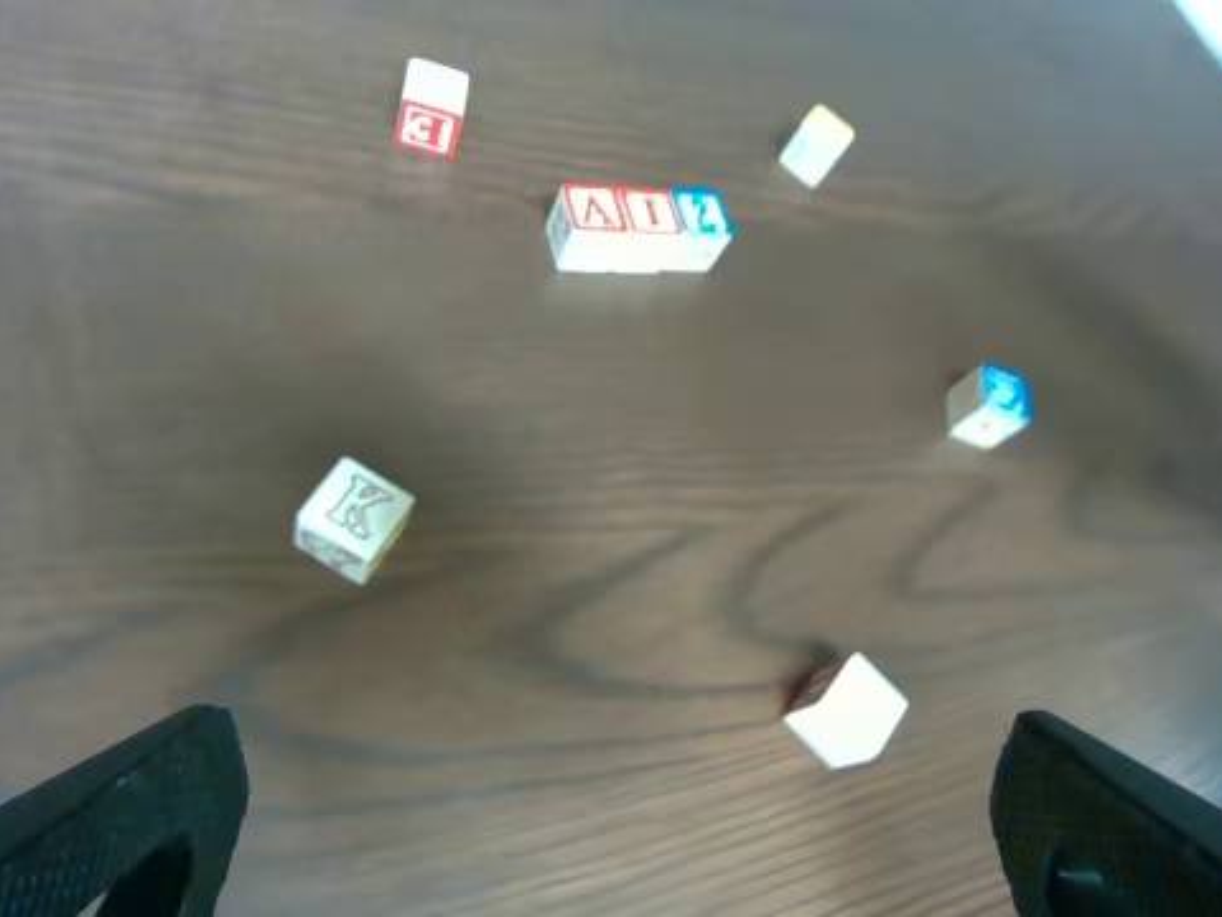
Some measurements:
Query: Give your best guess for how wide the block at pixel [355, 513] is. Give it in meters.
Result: approximately 0.032 meters
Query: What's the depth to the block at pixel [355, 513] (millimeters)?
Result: approximately 293 millimeters
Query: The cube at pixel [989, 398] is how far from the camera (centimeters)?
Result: approximately 43.9 centimeters
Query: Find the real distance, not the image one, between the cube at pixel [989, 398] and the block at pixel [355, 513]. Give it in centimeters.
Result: approximately 33.0 centimeters
